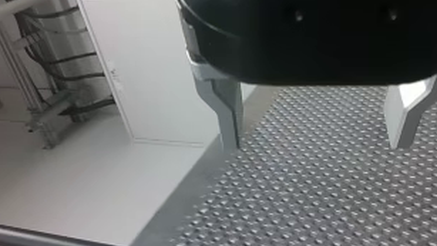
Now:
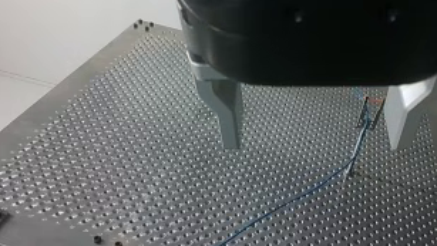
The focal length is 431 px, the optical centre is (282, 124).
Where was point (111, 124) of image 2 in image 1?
[293, 165]
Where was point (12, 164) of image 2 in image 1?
[192, 233]
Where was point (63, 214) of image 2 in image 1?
out of view
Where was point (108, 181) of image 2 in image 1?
[313, 240]
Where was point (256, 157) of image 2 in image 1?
out of view
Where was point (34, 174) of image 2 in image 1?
[221, 242]
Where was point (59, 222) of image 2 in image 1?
out of view
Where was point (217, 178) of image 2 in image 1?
out of view
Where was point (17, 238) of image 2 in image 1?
out of view
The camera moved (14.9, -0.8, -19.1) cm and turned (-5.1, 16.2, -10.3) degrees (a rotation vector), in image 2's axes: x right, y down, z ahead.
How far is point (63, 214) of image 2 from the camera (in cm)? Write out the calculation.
Match in image 1: out of view, so can't triangulate
Estimated depth ≈ 62.0 cm
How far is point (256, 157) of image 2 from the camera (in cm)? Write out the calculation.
Match in image 1: out of view, so can't triangulate
Estimated depth ≈ 79.2 cm
